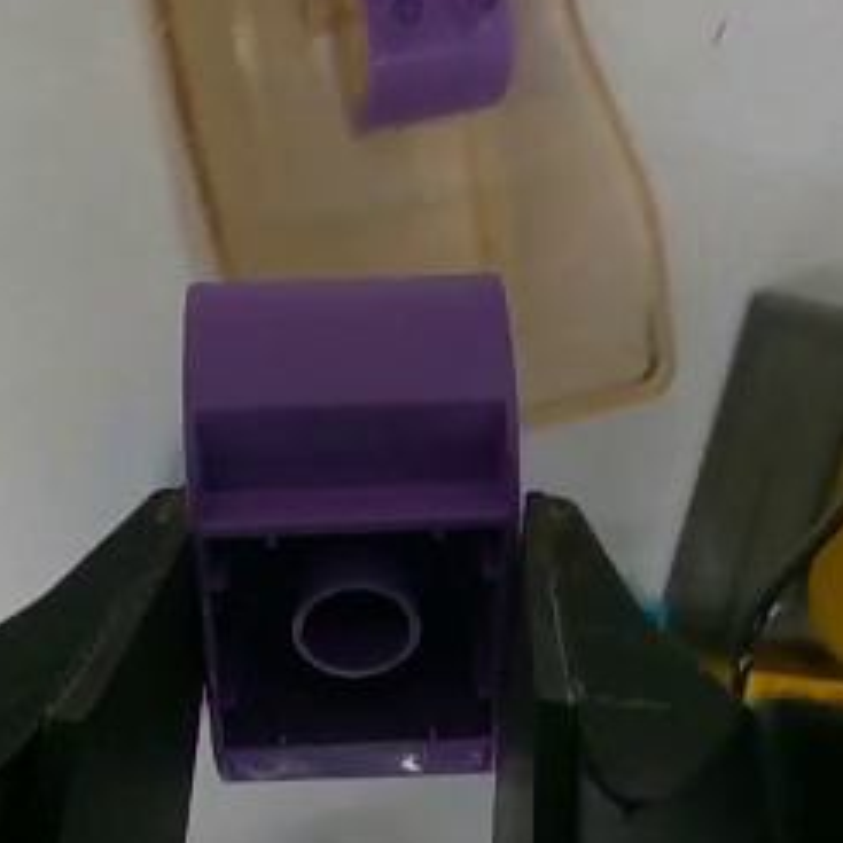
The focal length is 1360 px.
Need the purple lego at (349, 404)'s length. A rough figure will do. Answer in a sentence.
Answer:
It measures roughly 5 cm.
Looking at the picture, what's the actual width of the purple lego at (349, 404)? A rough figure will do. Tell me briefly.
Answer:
About 3 cm, judging by the image.
